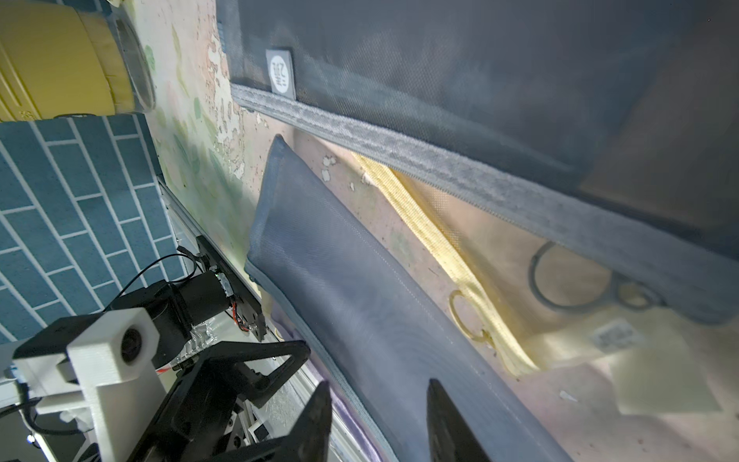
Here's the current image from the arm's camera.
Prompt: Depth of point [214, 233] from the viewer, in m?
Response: That's 0.391 m.

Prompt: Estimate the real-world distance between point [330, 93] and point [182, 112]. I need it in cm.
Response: Around 29.5 cm, point to point.

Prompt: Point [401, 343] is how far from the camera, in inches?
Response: I'd estimate 6.5 in.

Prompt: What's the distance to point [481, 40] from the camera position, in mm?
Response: Somewhere near 76 mm.

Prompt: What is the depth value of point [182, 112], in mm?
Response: Maybe 318 mm.

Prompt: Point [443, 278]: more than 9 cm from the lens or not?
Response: yes

